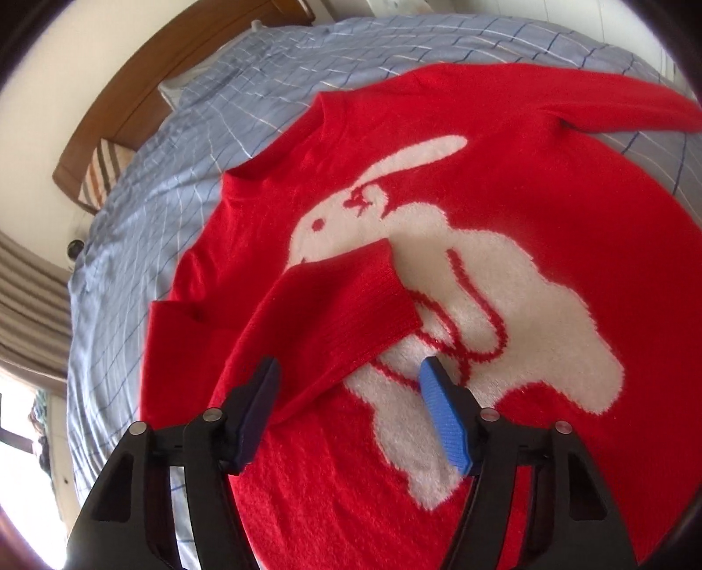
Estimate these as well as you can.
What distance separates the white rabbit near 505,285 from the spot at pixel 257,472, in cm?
16.4 cm
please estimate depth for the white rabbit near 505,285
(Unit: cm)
10.9 cm
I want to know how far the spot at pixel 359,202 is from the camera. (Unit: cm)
17.4 cm
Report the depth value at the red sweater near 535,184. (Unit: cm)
11.7 cm
